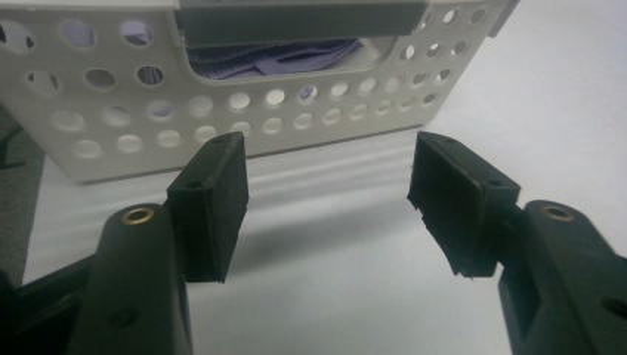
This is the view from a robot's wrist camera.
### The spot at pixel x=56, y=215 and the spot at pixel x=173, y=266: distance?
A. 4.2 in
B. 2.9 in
A. 4.2 in

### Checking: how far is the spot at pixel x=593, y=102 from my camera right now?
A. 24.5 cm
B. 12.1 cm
A. 24.5 cm

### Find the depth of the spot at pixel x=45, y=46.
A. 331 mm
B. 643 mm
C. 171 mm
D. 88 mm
D. 88 mm

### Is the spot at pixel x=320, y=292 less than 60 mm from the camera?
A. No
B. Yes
A. No

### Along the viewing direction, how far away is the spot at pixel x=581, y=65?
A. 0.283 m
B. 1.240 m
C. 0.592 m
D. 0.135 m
A. 0.283 m

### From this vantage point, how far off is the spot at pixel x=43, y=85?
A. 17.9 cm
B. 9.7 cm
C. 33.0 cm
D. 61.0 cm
B. 9.7 cm

